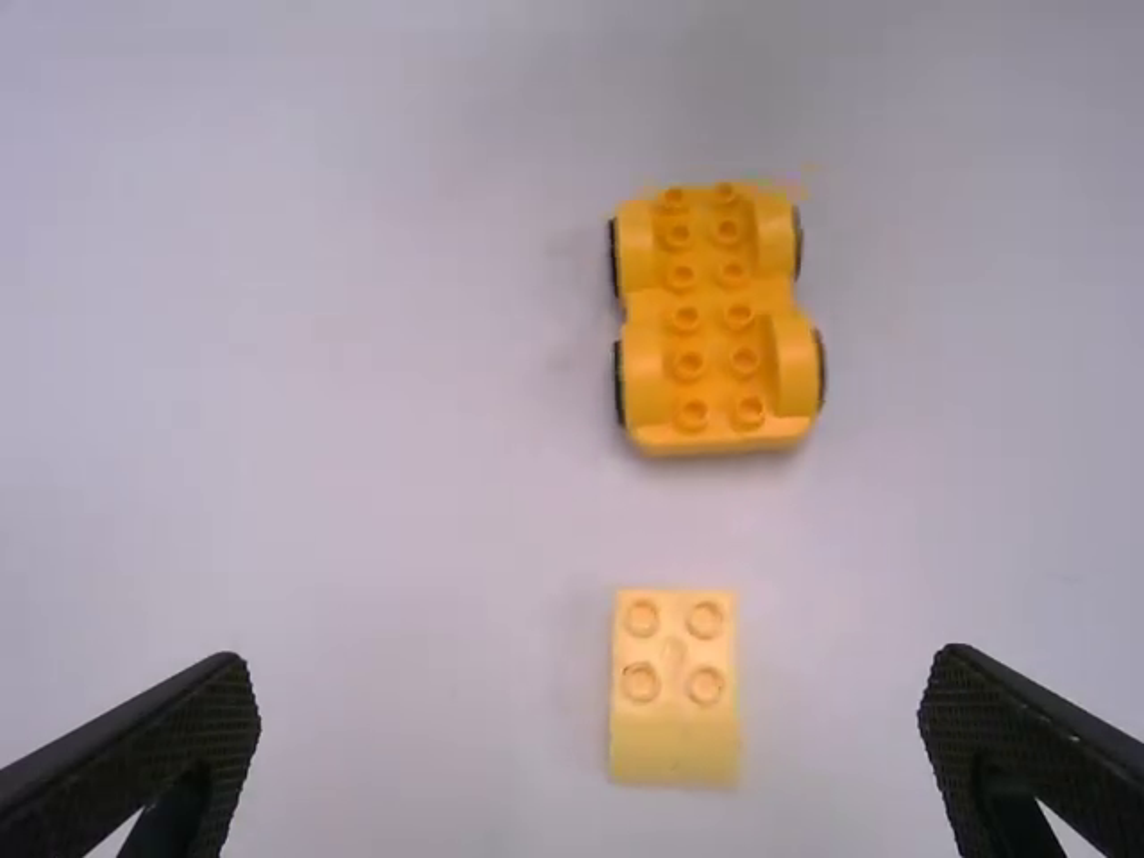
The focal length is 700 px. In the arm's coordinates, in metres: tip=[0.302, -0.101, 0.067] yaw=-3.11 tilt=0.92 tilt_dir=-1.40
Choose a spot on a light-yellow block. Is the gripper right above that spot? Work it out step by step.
Light-yellow block: pixel (674, 687)
Spot straight below the gripper: (651, 724)
Gap right in the picture ≈ 0.006 m
Gap up in the picture ≈ 0.009 m
Picture right, in the arm's axes = (cos(yaw), sin(yaw)) = (cos(-3.11), sin(-3.11)) = (-1.000, -0.032)
Picture up, in the arm's axes = (-sin(yaw), cos(yaw)) = (0.032, -1.000)
Move = gap right · picture right + gap up · picture up = 0.006 · (-1.000, -0.032) + 0.009 · (0.032, -1.000) = (-0.006, -0.009) m
Goal = tip + move = (0.302, -0.101) + (-0.006, -0.009) = (0.296, -0.110) m
Distance to move = √((-0.006)² + (-0.009)²) = 0.011 m
Lined up (within 0.02 m)? 0.011 < 0.02, so yes
